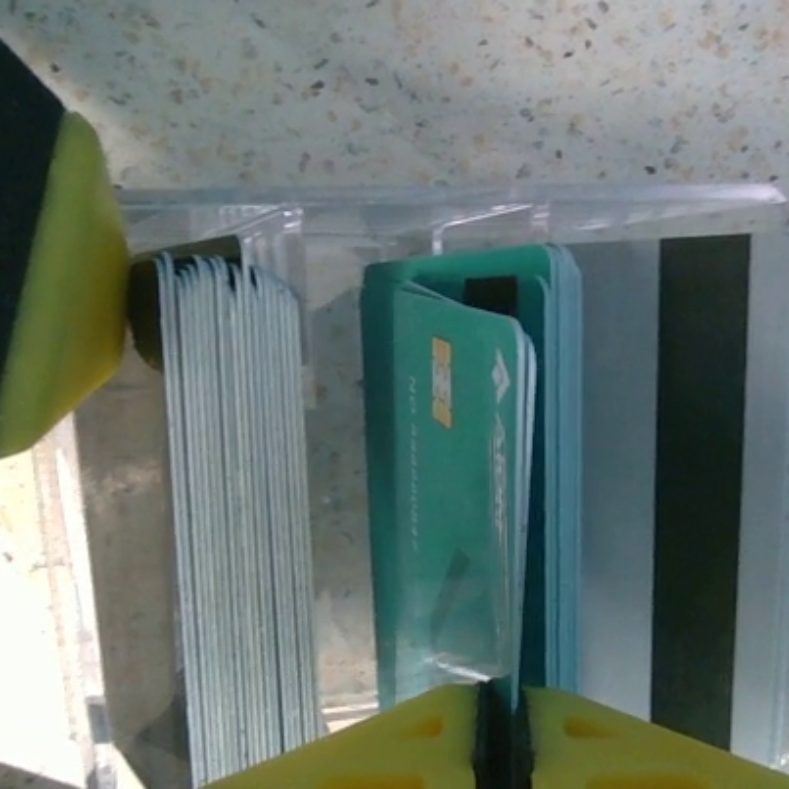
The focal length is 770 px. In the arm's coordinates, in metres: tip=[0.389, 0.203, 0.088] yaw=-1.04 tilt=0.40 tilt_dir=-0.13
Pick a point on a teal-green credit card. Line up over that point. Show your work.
Teal-green credit card: at (463, 363)
Where the gripper would land: (411, 549)
Error right in the picture ≈ -0.002 m
Error up in the picture ≈ 0.043 m
Picture right, in the arm's axes = (cos(yaw), sin(yaw)) = (cos(-1.04), sin(-1.04)) = (0.506, -0.862)
Picture up, in the arm's axes = (-sin(yaw), cos(yaw)) = (0.862, 0.506)
Move = error right × picture right + error up × picture up = -0.002 × (0.506, -0.862) + 0.043 × (0.862, 0.506) = (0.036, 0.023) m
Target = tip + move = (0.389, 0.203) + (0.036, 0.023) = (0.425, 0.226) m
Distance to move = √(0.036² + 0.023²) = 0.043 m
Lined up to begin with (within 0.02 m)? 0.043 ≥ 0.02, so no
